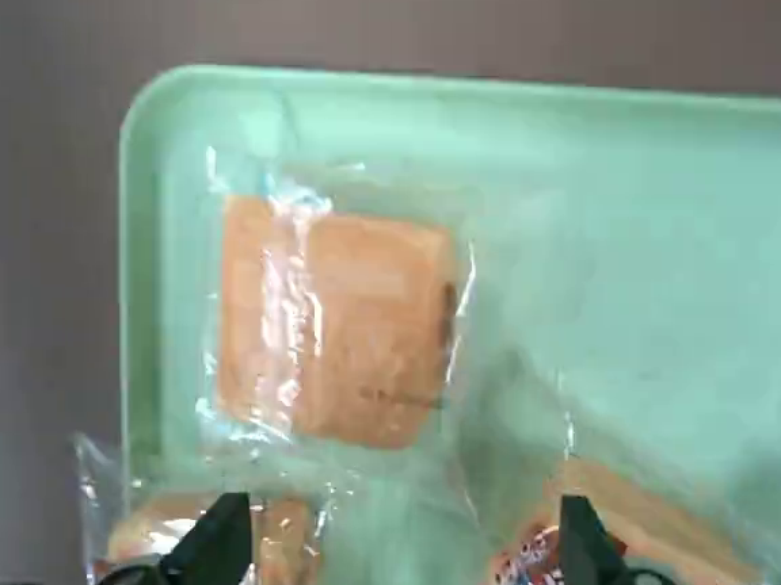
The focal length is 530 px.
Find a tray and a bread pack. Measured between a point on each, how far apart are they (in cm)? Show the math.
Tray: pixel (685, 270), depth ≈ 18.8 cm
Bread pack: pixel (339, 301), depth ≈ 18.6 cm
Offset across the image ≈ 12.4 cm
Depth offset = 18.8 - 18.6 = 0.2 cm
Distance = √(offset across the image² + depth offset²) = √(12.4² + 0.2²) = 12.4 cm
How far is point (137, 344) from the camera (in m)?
0.22
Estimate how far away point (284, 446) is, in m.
0.22
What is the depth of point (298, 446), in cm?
22.0
